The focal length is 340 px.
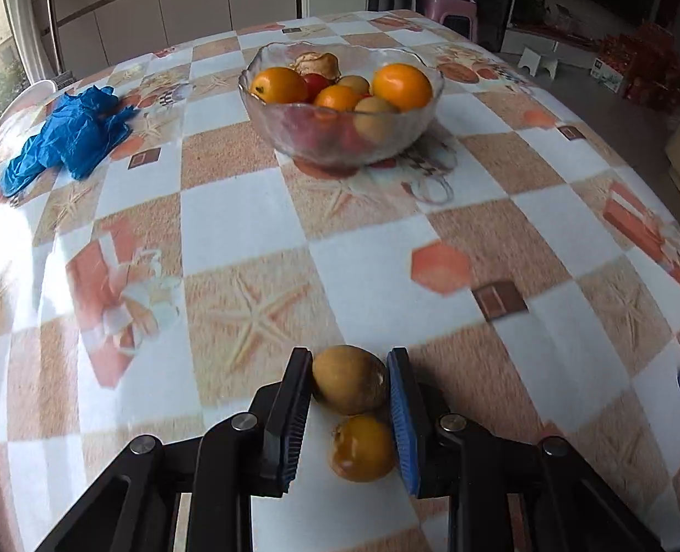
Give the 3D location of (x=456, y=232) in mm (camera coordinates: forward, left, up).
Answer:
(170, -61, 23)

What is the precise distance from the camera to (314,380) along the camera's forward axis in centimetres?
10.7

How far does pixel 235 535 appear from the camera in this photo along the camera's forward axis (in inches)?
1.70

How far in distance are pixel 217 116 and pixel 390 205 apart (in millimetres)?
163

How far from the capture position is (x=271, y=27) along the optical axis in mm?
386

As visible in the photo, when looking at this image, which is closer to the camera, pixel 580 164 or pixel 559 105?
pixel 580 164

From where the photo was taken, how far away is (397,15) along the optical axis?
42.0 centimetres

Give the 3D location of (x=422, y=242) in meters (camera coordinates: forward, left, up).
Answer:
(0.166, -0.041, 0.016)

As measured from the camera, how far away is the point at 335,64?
0.692ft

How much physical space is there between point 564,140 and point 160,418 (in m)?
0.33

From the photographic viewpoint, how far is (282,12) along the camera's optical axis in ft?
3.68

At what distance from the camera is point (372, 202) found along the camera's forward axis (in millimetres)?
181

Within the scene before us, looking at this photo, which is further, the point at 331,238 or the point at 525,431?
the point at 331,238

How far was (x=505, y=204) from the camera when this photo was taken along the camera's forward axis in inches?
7.26

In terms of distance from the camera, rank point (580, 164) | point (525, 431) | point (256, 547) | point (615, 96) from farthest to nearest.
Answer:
point (615, 96)
point (580, 164)
point (525, 431)
point (256, 547)

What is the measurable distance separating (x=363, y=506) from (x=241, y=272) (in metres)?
0.11

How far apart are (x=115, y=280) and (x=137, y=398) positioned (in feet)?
0.22

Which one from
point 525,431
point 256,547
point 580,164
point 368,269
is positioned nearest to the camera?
point 256,547

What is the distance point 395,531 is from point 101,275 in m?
0.18

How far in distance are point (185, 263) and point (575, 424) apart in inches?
7.79

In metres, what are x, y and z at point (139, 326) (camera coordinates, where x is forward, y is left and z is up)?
(0.138, 0.093, -0.023)

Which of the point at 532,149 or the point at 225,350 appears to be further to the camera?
the point at 532,149

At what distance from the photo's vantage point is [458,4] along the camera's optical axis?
112.5 centimetres
